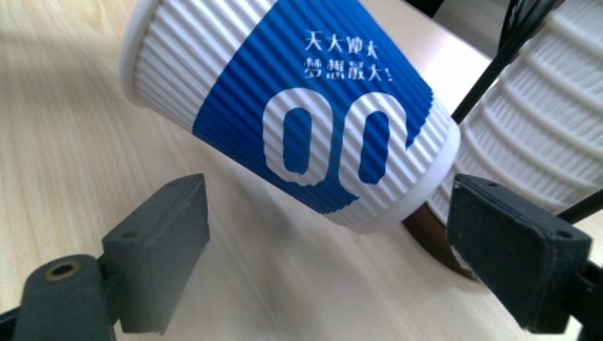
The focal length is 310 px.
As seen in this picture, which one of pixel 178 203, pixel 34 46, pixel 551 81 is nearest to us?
pixel 178 203

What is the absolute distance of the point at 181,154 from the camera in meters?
0.179

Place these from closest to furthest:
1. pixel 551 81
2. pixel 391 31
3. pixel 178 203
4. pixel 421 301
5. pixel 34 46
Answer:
pixel 178 203
pixel 551 81
pixel 421 301
pixel 34 46
pixel 391 31

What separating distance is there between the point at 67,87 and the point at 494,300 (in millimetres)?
282

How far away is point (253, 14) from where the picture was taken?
7.4 cm

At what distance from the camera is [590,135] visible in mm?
124

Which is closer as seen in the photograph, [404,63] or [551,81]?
[404,63]

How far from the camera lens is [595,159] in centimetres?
12.8

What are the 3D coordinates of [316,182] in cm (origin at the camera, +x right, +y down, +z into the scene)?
(0.5, 0.4, 9.5)

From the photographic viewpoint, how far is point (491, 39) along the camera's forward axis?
1.300 m

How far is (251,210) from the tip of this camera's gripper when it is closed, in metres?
0.066

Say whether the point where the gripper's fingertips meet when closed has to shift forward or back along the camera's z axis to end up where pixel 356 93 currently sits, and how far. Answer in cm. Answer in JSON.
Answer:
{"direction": "back", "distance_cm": 2.9}

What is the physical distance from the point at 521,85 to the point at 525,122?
17mm

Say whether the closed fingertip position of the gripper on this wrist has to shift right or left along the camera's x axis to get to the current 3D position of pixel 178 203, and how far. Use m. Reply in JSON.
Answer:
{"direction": "left", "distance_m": 0.040}

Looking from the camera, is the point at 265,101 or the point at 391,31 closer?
the point at 265,101

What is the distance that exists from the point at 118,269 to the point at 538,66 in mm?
170

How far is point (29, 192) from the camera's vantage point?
0.139 metres

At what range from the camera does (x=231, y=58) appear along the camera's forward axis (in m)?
0.077

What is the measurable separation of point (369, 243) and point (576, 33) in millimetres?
129

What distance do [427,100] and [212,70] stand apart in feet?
0.205

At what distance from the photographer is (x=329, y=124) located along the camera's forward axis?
84mm

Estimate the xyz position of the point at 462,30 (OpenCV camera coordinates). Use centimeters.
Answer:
(71.7, -61.7, 135.8)

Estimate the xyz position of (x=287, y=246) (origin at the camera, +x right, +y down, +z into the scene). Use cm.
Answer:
(-0.7, 3.9, 15.8)

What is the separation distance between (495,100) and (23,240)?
222mm

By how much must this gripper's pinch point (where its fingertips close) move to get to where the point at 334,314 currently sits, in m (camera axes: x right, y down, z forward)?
(0.007, 0.060, 0.028)

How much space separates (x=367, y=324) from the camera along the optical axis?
0.142 meters

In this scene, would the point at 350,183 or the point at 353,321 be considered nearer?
the point at 350,183
